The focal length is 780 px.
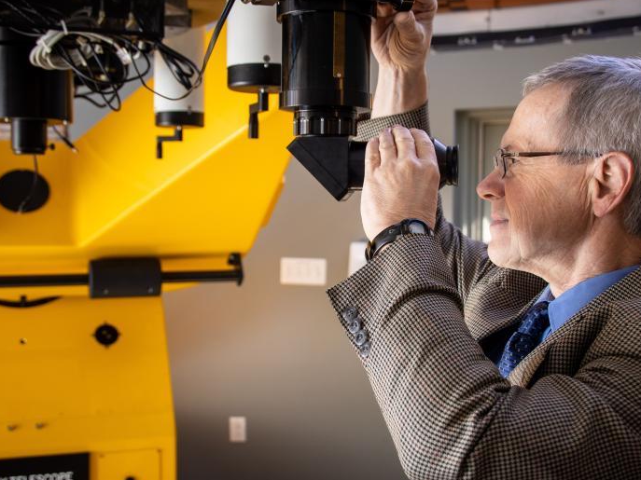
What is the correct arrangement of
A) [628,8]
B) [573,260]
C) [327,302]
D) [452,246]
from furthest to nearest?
[327,302], [628,8], [452,246], [573,260]

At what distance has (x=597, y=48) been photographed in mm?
2616

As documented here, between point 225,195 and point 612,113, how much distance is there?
0.76m

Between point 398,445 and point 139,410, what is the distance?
102 cm

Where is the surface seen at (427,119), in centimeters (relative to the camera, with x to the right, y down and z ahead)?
(18, -20, 128)

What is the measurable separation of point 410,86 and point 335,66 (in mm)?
425

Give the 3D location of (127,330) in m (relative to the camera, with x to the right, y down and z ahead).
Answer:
(-0.43, 0.20, 1.75)

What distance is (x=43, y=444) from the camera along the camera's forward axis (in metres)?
1.57

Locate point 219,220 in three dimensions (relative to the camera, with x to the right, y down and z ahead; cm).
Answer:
(-20, -4, 152)

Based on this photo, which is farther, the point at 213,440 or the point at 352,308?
the point at 213,440

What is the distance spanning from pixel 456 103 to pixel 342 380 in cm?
116

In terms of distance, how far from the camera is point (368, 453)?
10.2 feet

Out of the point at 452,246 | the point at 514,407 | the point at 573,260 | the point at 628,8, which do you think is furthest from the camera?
the point at 628,8

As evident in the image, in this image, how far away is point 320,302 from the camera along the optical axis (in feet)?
10.1

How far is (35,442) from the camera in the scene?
1.57 metres

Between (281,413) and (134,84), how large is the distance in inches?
55.4

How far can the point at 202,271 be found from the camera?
1.67 meters

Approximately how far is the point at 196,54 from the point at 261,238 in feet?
5.69

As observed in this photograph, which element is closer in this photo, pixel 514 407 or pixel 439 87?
pixel 514 407

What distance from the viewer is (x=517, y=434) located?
2.39 feet

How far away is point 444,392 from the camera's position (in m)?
0.74

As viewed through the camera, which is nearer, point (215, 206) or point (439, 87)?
point (215, 206)

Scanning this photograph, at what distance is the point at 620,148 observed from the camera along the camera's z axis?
91 centimetres
